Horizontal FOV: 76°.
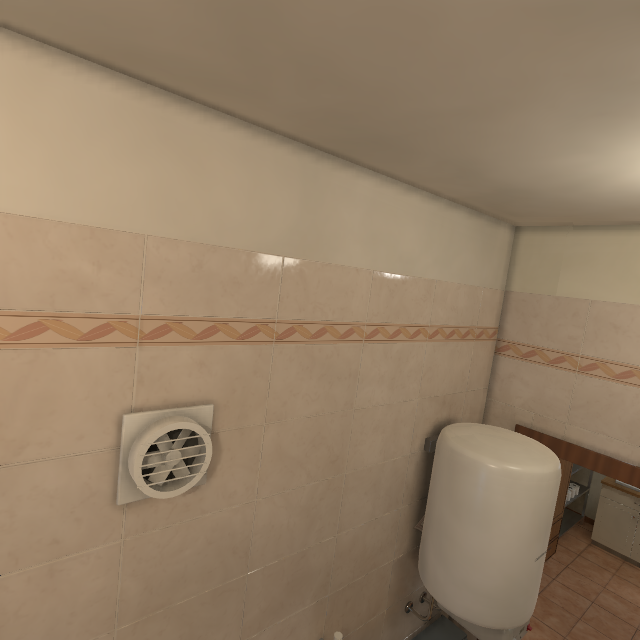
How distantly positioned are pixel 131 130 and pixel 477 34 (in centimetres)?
61.2

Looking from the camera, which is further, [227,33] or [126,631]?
[126,631]

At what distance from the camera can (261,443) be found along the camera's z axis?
108.5 centimetres

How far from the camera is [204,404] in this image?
955mm

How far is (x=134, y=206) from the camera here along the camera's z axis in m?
0.80

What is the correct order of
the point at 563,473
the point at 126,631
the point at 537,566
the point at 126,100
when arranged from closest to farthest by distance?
the point at 126,100
the point at 126,631
the point at 537,566
the point at 563,473

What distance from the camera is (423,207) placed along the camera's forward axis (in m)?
1.36

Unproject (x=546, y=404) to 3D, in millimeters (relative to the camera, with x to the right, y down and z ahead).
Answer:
(923, 344, 1664)

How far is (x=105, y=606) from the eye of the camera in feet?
2.90

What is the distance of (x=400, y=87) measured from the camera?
66.8cm

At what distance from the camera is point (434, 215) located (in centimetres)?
140.3

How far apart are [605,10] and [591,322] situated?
1.37 metres

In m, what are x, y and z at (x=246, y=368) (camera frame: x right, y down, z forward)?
(-0.183, 0.121, 1.017)

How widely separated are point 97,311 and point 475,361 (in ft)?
4.80

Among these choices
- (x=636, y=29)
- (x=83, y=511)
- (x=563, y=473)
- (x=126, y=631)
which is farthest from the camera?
(x=563, y=473)

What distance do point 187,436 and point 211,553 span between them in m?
0.35

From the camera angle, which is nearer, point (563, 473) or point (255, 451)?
point (255, 451)

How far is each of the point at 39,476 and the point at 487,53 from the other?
39.97 inches

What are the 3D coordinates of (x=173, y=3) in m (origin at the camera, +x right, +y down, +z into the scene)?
(-0.187, -0.405, 0.522)

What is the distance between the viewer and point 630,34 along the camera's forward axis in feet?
1.55

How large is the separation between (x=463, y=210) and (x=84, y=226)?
1.25 meters

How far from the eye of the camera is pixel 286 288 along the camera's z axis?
3.461 ft
